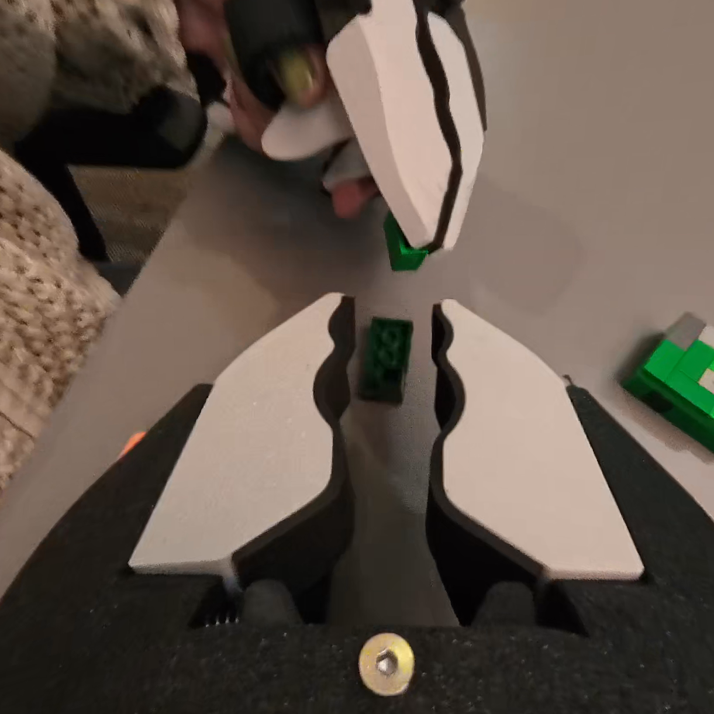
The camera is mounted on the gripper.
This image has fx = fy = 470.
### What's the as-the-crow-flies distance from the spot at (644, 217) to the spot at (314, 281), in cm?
The direct distance between the spot at (644, 217) and the spot at (314, 281) works out to 15.2 cm.

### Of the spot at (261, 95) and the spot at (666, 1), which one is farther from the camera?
Of the spot at (666, 1) and the spot at (261, 95), the one farther from the camera is the spot at (666, 1).

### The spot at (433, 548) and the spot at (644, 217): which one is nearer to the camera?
Of the spot at (433, 548) and the spot at (644, 217), the shallower in depth is the spot at (433, 548).

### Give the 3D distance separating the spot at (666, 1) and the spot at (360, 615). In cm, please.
In the real scene, the spot at (666, 1) and the spot at (360, 615) are separated by 37.5 cm, point to point.

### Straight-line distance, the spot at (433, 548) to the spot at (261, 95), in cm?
The Euclidean distance from the spot at (433, 548) to the spot at (261, 95) measures 13.9 cm.

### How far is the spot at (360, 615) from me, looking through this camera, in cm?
The photo places the spot at (360, 615) at a depth of 14.9 cm.

